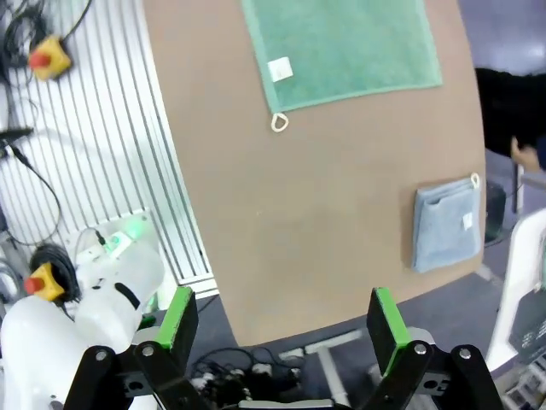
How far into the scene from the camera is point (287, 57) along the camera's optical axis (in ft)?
1.475

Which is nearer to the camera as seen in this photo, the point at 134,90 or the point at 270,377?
the point at 134,90

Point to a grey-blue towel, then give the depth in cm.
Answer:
[447, 227], 55.5 cm

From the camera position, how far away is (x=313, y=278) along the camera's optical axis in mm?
567

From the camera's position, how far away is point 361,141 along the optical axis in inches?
19.85

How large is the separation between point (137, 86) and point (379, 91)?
1.520ft

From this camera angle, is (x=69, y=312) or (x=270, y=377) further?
(x=270, y=377)

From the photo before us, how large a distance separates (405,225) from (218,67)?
1.445ft

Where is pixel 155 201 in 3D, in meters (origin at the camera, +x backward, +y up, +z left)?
(-0.623, 0.023, 0.251)

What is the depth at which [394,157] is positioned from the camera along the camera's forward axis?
52.0cm

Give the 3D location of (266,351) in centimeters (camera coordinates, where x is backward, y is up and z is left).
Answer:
(-169.3, -81.7, 4.6)

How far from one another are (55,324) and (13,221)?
49.1 cm

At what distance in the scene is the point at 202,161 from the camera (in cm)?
48.0

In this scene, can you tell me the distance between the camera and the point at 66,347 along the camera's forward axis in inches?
11.30

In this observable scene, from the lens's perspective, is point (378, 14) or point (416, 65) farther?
point (416, 65)

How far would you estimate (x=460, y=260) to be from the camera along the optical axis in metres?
0.580

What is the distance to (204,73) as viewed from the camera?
44.0 centimetres

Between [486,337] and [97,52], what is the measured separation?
299.4 centimetres
